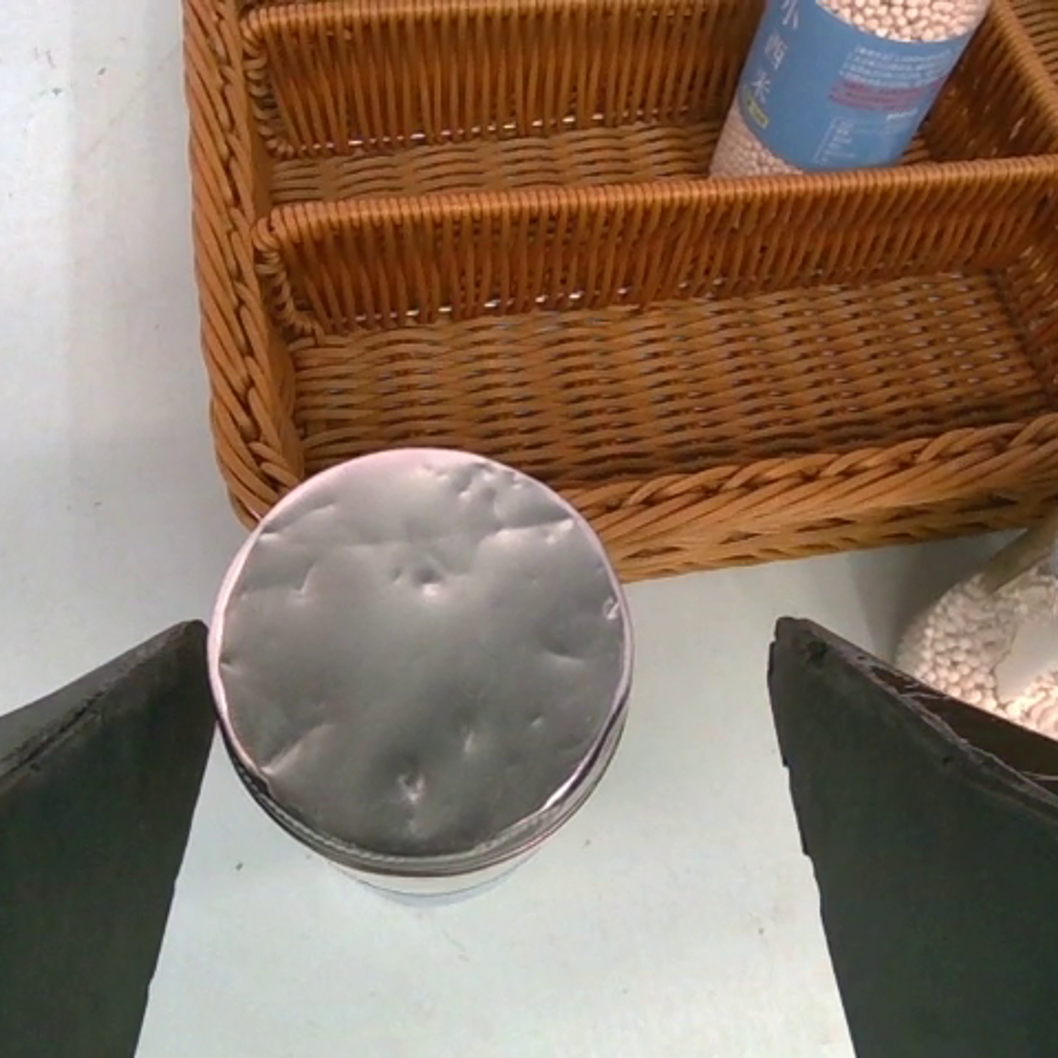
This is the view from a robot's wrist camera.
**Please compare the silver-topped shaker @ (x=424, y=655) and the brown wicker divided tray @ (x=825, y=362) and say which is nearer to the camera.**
The silver-topped shaker

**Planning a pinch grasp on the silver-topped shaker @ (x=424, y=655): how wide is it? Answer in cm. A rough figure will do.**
~6 cm

